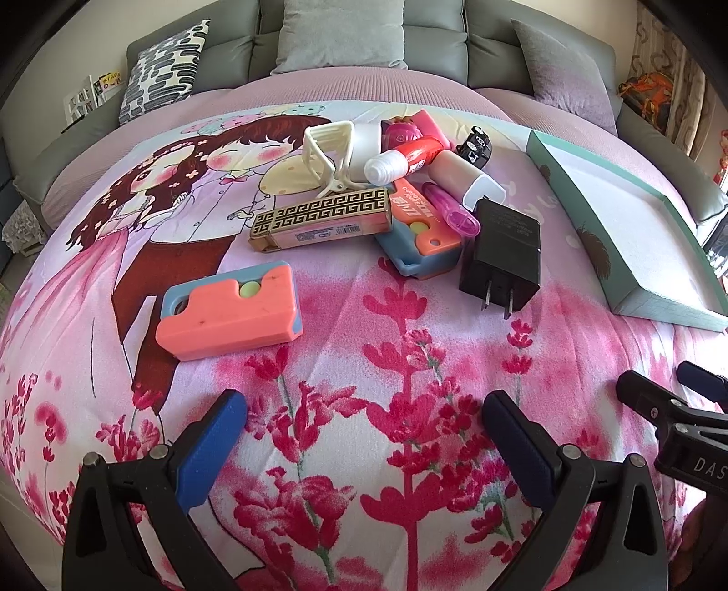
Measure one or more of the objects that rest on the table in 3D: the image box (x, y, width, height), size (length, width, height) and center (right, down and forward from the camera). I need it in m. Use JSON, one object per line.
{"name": "orange and blue toy", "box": [156, 261, 147, 100], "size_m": [0.069, 0.036, 0.017], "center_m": [-0.062, 0.008, 0.117]}

